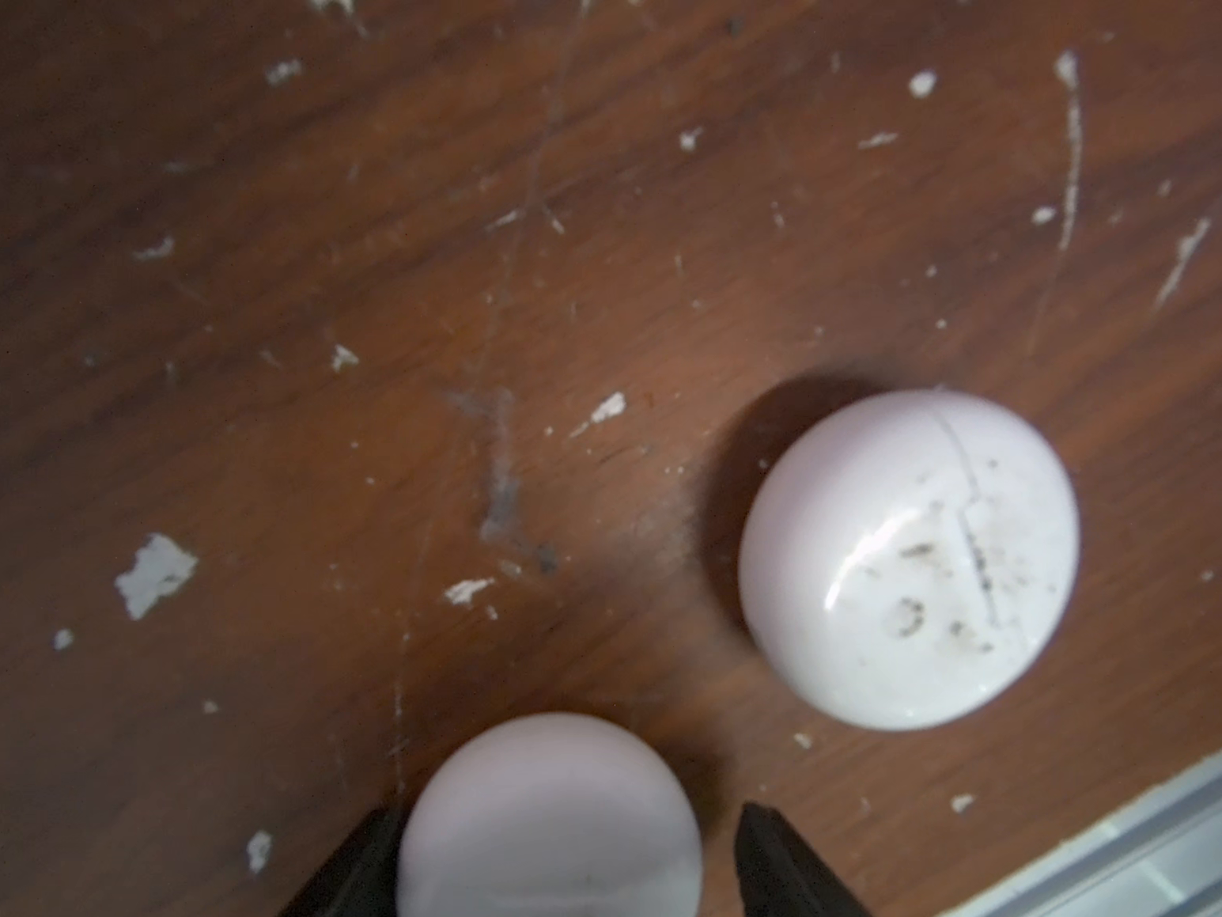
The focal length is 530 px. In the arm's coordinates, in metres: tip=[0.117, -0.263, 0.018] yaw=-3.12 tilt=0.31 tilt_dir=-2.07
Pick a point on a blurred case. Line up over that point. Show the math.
Blurred case: at (548, 831)
Spot straight below the gripper: (567, 810)
Offset right in the image ≈ -0.005 m
Offset up in the image ≈ 0.010 m, after correcting for the viewing angle (in raw pixels, the point is below the landing spot)
Image right, in the arm's axes = (cos(yaw), sin(yaw)) = (cos(-3.12), sin(-3.12)) = (-1.000, -0.022)
Image up, in the arm's axes = (-sin(yaw), cos(yaw)) = (0.022, -1.000)
Move = offset right * image right + offset up * image up = -0.005 * (-1.000, -0.022) + 0.010 * (0.022, -1.000) = (0.005, -0.010) m
New position = tip + move = (0.117, -0.263) + (0.005, -0.010) = (0.122, -0.273) m
Length of the move = sqrt(0.005^2 + (-0.010)^2) = 0.011 m
Lined up already (within 0.02 m)? 0.011 < 0.02, so yes
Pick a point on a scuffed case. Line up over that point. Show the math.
Scuffed case: at (908, 559)
Spot straight below the gripper: (567, 810)
Offset right in the image ≈ 0.043 m
Offset up in the image ≈ 0.048 m
Image right, in the arm's axes = (cos(yaw), sin(yaw)) = (cos(-3.12), sin(-3.12)) = (-1.000, -0.022)
Image up, in the arm's axes = (-sin(yaw), cos(yaw)) = (0.022, -1.000)
Move = offset right * image right + offset up * image up = 0.043 * (-1.000, -0.022) + 0.048 * (0.022, -1.000) = (-0.042, -0.049) m
New position = tip + move = (0.117, -0.263) + (-0.042, -0.049) = (0.075, -0.312) m
Length of the move = sqrt((-0.042)^2 + (-0.049)^2) = 0.065 m
Lined up already (within 0.02 m)? 0.065 >= 0.02, so no
